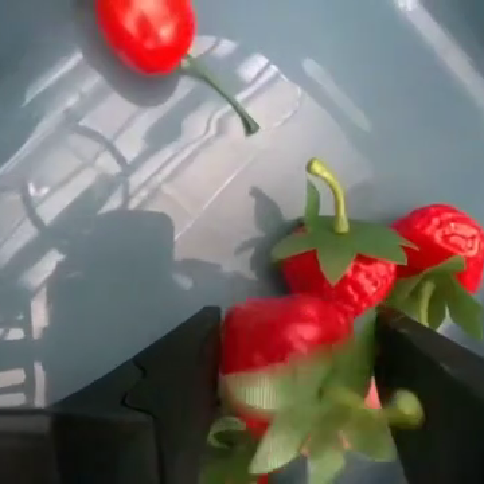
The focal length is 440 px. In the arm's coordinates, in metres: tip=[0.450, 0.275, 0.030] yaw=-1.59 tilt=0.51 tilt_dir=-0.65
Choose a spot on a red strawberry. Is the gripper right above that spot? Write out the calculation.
Red strawberry: pixel (284, 352)
Where the gripper would land: (289, 322)
Error right in the picture: about -0.009 m
Error up in the picture: about -0.004 m
Picture right, in the arm's axes = (cos(yaw), sin(yaw)) = (cos(-1.59), sin(-1.59)) = (-0.019, -1.000)
Picture up, in the arm's axes = (-sin(yaw), cos(yaw)) = (1.000, -0.019)
Move = error right * picture right + error up * picture up = -0.009 * (-0.019, -1.000) + (-0.004) * (1.000, -0.019) = (-0.004, 0.009) m
Target = tip + move = (0.450, 0.275) + (-0.004, 0.009) = (0.446, 0.284) m
Length of the move = sqrt((-0.004)^2 + 0.009^2) = 0.010 m
Lined up (within 0.02 m)? 0.010 < 0.02, so yes
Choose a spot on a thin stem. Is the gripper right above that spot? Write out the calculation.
Thin stem: pixel (223, 93)
Where the gripper would land: (289, 322)
Error right in the picture: about -0.012 m
Error up in the picture: about 0.065 m
Picture right, in the arm's axes = (cos(yaw), sin(yaw)) = (cos(-1.59), sin(-1.59)) = (-0.019, -1.000)
Picture up, in the arm's axes = (-sin(yaw), cos(yaw)) = (1.000, -0.019)
Move = error right * picture right + error up * picture up = -0.012 * (-0.019, -1.000) + 0.065 * (1.000, -0.019) = (0.065, 0.011) m
Target = tip + move = (0.450, 0.275) + (0.065, 0.011) = (0.515, 0.286) m
Length of the move = sqrt(0.065^2 + 0.011^2) = 0.066 m
Lined up (within 0.02 m)? 0.066 >= 0.02, so no
